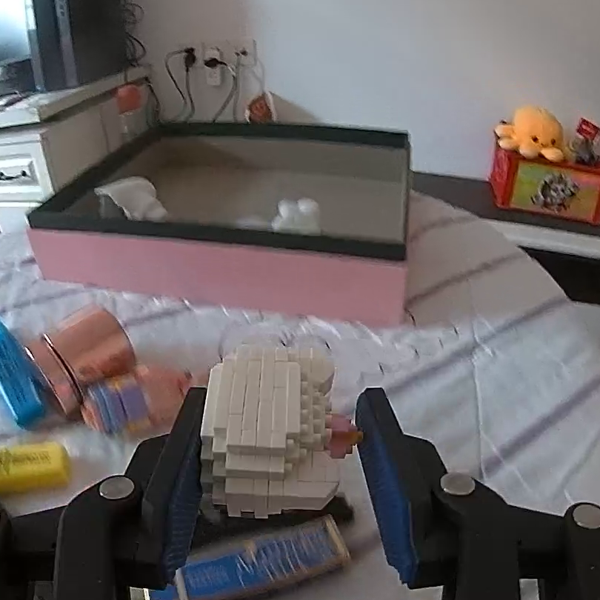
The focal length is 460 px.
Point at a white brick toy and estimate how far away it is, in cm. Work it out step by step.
Location: (264, 427)
Endpoints: (201, 431), (329, 431)
Size in pixels = 329 - 201 = 128 px
Actual size: about 2.8 cm
Depth = focal length * actual size / size in pixels = 460 * 2.8 / 128 = 10.1 cm
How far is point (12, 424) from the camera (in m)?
0.217
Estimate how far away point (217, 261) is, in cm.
28.5
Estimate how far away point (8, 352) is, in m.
0.249
